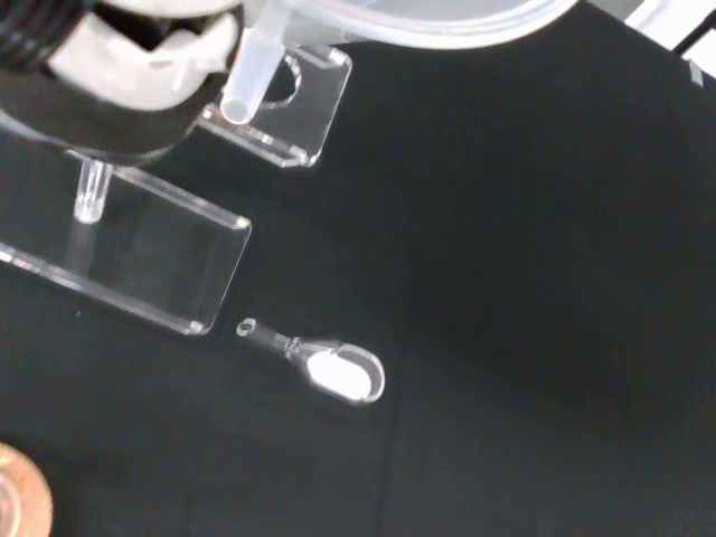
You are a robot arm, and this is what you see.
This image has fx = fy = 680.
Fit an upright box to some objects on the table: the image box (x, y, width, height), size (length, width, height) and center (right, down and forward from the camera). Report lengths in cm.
clear plastic scoop: [236, 319, 150, 86]; [10.6, 3.1, 1.9]; [-2.9, 6.1, 45.9] cm

